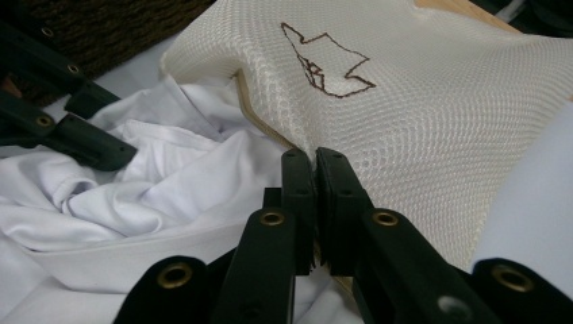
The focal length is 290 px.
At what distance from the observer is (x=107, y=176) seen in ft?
0.536

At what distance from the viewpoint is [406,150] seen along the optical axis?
14.2cm

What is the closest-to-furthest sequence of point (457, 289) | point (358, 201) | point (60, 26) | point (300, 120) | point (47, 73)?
point (457, 289)
point (358, 201)
point (300, 120)
point (47, 73)
point (60, 26)

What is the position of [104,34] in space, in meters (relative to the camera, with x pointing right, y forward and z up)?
(-0.149, 0.240, 0.105)

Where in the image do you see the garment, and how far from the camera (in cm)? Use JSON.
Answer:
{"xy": [168, 196], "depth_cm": 15.4}

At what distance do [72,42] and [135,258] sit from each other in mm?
189

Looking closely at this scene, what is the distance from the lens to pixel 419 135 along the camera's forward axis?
0.158 metres

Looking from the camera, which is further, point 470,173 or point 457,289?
point 470,173

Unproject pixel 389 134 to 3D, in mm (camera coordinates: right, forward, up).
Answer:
(52, 148, 14)

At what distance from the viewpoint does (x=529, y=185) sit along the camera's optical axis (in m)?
0.248

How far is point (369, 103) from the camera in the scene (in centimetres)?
16.6

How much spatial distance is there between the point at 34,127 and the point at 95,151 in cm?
2.6

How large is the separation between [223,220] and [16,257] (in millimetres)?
124

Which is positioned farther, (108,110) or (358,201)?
(108,110)

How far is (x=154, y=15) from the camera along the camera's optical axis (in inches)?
10.22

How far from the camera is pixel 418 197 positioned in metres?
0.147

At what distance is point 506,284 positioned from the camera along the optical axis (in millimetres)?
53

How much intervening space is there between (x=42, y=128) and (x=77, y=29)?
13.0cm
